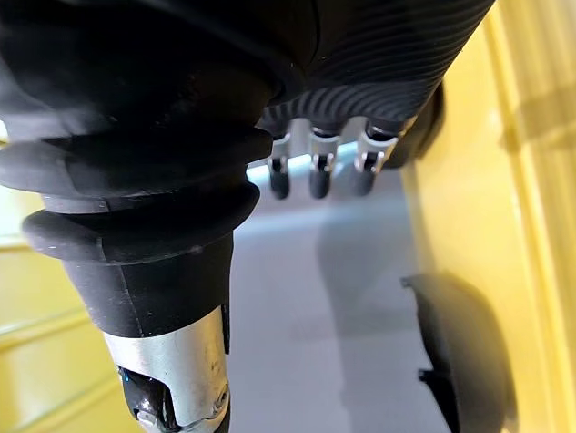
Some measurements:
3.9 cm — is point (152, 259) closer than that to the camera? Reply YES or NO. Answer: NO
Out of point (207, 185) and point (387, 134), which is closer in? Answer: point (207, 185)
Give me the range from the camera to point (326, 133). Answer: 14.2 cm
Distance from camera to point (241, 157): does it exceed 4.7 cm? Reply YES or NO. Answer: YES
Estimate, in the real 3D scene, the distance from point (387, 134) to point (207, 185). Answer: 10.1 cm
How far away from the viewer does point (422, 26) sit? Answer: 6.7 cm
